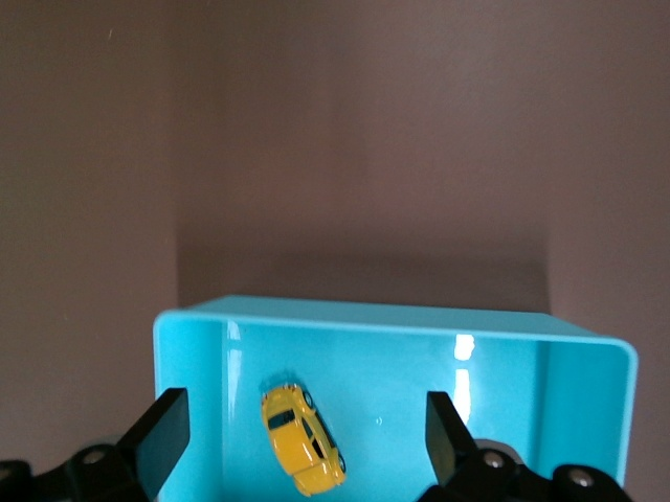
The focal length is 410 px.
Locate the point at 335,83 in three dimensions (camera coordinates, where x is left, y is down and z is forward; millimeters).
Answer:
(2, -148, 353)

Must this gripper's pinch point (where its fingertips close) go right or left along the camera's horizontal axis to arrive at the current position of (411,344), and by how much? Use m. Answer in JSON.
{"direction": "right", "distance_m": 0.079}

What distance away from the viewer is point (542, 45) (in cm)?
33.4

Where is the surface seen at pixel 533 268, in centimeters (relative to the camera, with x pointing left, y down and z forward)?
(-17.3, 1.4, 35.5)

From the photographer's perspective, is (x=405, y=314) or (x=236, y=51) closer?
(x=405, y=314)

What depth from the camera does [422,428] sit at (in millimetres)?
378

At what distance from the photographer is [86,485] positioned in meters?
0.096

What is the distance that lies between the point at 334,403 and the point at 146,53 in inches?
14.45

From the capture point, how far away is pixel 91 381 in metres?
0.407

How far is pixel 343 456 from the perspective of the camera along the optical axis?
1.278 feet

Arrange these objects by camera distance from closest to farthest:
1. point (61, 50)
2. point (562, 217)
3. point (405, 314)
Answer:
point (405, 314)
point (562, 217)
point (61, 50)

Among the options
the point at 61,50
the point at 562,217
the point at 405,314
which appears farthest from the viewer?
the point at 61,50

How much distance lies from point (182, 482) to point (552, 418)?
315 millimetres

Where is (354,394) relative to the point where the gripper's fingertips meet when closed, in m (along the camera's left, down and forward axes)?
(-0.027, 0.074, 0.217)

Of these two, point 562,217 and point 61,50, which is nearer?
point 562,217

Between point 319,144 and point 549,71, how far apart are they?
0.202 meters

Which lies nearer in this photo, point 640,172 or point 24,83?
point 640,172

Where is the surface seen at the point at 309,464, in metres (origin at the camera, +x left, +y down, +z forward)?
(0.025, 0.188, 0.357)

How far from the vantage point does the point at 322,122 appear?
35.8 centimetres

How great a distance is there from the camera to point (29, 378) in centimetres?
41.3

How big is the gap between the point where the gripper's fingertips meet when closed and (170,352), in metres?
0.175

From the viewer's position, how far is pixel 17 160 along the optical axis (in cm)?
38.8

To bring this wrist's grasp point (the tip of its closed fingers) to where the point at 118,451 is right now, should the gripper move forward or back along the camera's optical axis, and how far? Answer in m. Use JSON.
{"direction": "back", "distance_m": 0.052}

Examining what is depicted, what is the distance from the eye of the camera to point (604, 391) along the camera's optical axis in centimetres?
28.4

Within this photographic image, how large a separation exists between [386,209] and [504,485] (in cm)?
28.2

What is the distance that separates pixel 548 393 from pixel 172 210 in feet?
1.250

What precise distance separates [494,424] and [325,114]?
321 mm
